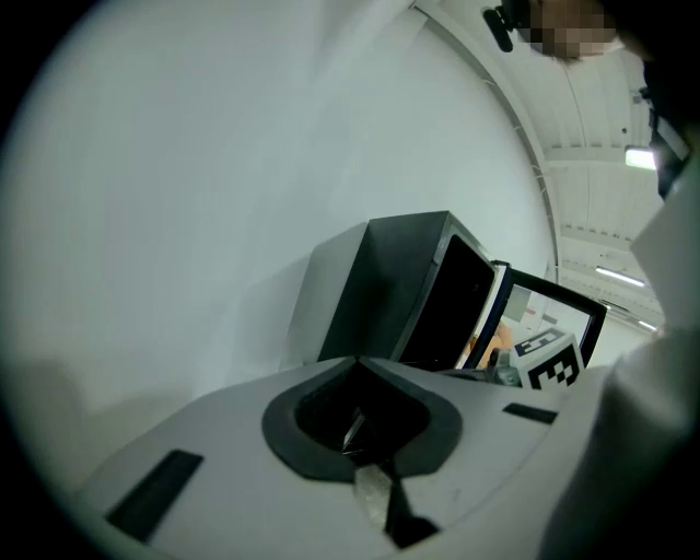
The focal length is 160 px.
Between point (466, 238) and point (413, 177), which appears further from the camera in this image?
point (413, 177)

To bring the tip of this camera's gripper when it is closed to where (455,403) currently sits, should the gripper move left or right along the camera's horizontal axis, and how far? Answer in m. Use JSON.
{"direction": "right", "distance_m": 0.034}

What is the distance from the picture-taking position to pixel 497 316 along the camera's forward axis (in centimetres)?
43.2

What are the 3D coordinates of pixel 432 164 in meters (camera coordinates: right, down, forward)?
(0.370, -0.532, 0.640)

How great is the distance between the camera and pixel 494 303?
1.451 ft

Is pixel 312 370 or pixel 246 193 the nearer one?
pixel 312 370

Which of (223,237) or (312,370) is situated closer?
(312,370)

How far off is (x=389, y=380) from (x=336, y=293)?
1.850ft

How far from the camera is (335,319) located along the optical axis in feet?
2.07

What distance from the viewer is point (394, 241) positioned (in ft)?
1.46

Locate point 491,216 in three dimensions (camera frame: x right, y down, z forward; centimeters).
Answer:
(94.9, -42.6, 89.9)

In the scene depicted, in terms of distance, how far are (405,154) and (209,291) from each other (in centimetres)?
86.4

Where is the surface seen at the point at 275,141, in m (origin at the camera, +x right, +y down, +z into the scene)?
(-0.219, -0.382, 0.358)

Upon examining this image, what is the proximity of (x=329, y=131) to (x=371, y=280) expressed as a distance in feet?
1.61

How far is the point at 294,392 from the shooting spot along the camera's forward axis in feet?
0.21

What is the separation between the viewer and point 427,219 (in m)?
0.35

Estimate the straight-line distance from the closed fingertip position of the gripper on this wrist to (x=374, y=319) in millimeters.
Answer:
329

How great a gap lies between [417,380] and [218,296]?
1.750ft

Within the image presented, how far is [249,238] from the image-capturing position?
405 millimetres

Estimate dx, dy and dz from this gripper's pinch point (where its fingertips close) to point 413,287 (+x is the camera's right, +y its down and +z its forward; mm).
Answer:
(121, -34, 230)

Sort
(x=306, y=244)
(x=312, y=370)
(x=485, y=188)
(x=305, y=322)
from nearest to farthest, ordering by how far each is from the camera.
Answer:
(x=312, y=370), (x=306, y=244), (x=305, y=322), (x=485, y=188)

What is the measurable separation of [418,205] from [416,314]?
21.36 inches

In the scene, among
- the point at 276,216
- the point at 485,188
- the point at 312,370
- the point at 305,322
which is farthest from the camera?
the point at 485,188

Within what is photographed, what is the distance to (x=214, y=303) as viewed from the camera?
39.6 centimetres

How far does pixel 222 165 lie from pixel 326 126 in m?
0.33

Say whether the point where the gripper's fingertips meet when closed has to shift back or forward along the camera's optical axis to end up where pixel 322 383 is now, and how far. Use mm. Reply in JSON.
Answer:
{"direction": "back", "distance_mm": 36}

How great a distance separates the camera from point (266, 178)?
381 millimetres
